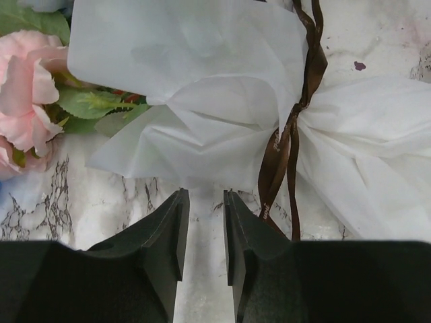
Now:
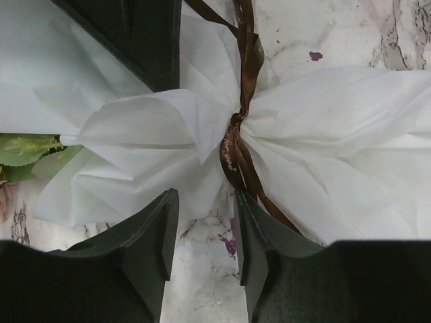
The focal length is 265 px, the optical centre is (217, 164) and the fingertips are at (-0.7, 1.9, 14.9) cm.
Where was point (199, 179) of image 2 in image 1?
[252, 157]
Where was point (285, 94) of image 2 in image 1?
[347, 93]
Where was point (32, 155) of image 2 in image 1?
[100, 110]
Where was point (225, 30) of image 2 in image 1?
[301, 25]
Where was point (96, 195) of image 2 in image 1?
[161, 151]
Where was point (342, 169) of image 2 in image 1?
[383, 168]
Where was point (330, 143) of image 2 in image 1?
[379, 144]
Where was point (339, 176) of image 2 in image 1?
[380, 174]
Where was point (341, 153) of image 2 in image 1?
[386, 154]
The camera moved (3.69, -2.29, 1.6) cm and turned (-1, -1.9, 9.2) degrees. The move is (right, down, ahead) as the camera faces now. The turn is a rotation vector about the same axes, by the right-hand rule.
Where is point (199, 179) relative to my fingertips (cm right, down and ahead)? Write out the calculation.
Match in image 1: (252, 157)
Lens distortion: small
With the camera's turn undone = (252, 157) rotated by (1, 1.9, -9.2) degrees = (259, 146)
Shift in x = 259 − 199 = 60 px
Pixels from centre = 259 − 217 = 42 px
Depth = (focal length × move right − pixels from centre × move ahead) ÷ shift = (265 × 3.69 − 42 × 1.6) ÷ 60 = (977.85 − 67.2) ÷ 60 = 910.65 ÷ 60 = 15.2 cm
Right of the camera = (x − centre x) × depth ÷ focal length = (199 − 217) × 15.2 ÷ 265 = -1.0 cm
Down from the camera = (y − centre y) × depth ÷ focal length = (179 − 164) × 15.2 ÷ 265 = 0.9 cm
From the fingertips = (right, down, depth) − fingertips = (-1.0, 0.9, 15.2) − (-0.7, 1.9, 14.9) = (-0.3, -1.0, 0.3) cm
Between the fingers? maybe
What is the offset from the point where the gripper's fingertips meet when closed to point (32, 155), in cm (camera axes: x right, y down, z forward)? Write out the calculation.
Match in image 1: (100, 110)
Lens distortion: small
With the camera's turn undone = (100, 110) rotated by (1, 1.9, -9.2) degrees = (103, 125)
Shift in x = 103 − 32 = 71 px
Pixels from centre = 103 − 217 = -114 px
Depth = (focal length × move right − pixels from centre × move ahead) ÷ shift = (265 × 3.69 − (-114) × 1.6) ÷ 71 = (977.85 − (-182.4)) ÷ 71 = 1160.25 ÷ 71 = 16.3 cm
Right of the camera ≈ -11.6 cm
Down from the camera ≈ -0.6 cm
From the fingertips = (right, down, depth) − fingertips = (-11.6, -0.6, 16.3) − (-0.7, 1.9, 14.9) = (-10.9, -2.5, 1.4) cm
Between the fingers? no
